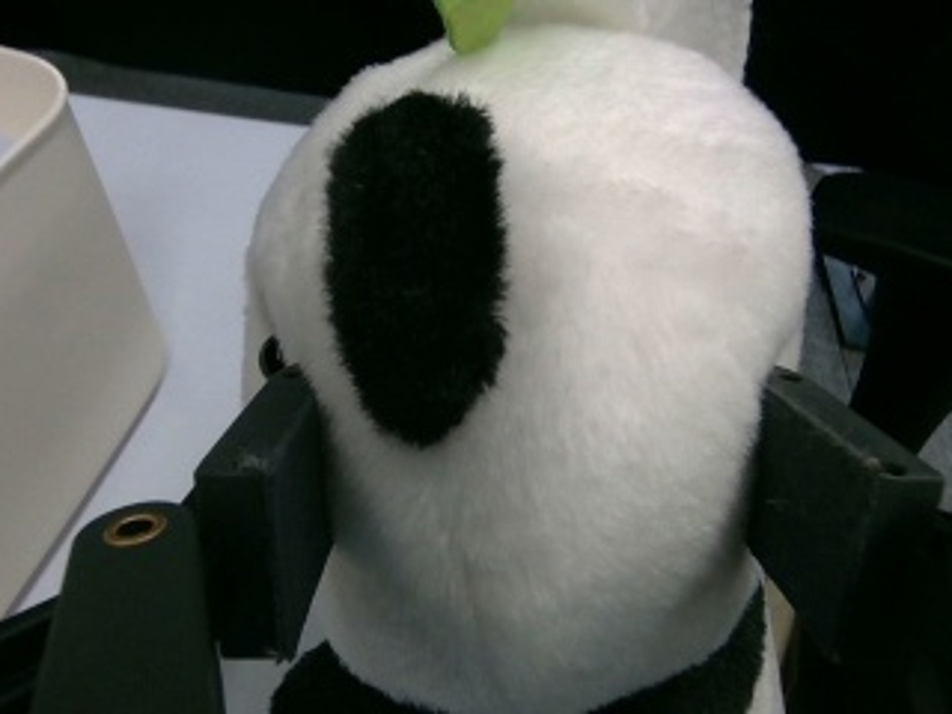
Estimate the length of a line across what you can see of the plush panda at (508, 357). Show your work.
Physical size ≈ 7.8 cm
Endpoints: (260, 357), (777, 357)
Size in the image = 777 − 260 = 517 px
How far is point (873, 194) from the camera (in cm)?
40.7
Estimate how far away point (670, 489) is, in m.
0.082
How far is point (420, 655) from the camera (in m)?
0.089
